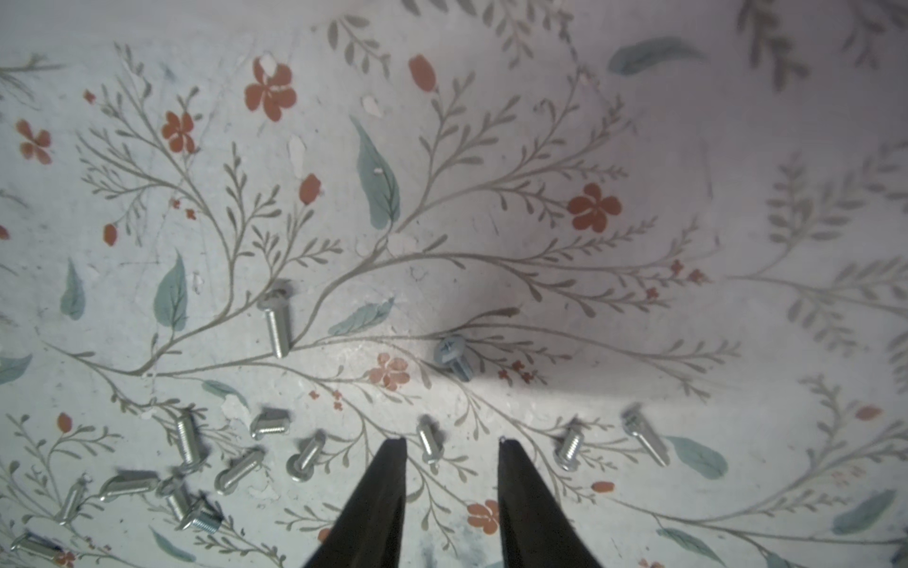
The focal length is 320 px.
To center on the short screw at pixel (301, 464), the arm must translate left.
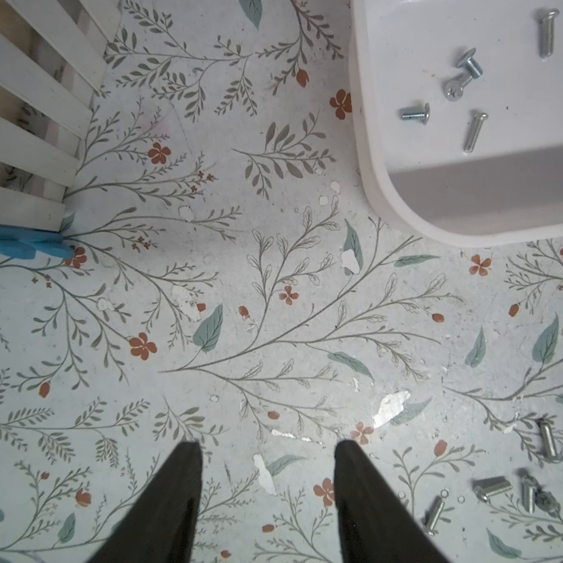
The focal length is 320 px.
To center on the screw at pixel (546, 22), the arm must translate right.
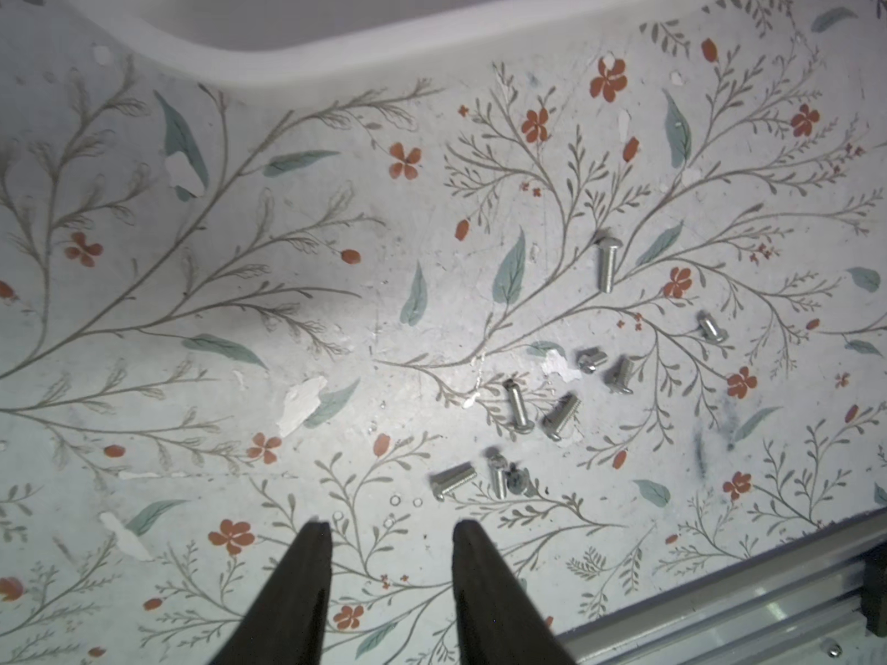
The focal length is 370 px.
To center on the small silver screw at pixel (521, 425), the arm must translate right.
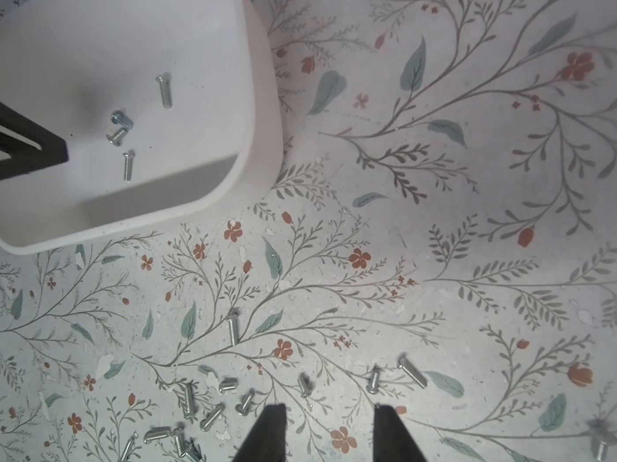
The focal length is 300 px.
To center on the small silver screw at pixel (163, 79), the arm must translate left.
